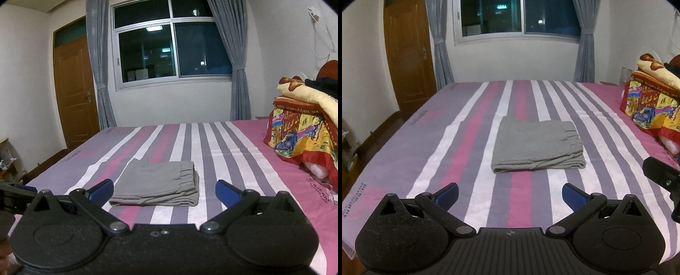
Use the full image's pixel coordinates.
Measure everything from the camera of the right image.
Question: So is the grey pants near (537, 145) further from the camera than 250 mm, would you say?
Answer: Yes.

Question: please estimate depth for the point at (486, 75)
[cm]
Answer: 184.0 cm.

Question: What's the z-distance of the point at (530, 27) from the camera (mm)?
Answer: 1561 mm.

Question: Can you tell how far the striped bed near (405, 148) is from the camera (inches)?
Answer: 22.2 in.

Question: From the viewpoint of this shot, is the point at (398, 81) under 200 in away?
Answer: Yes.

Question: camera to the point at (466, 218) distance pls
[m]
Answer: 0.341 m.

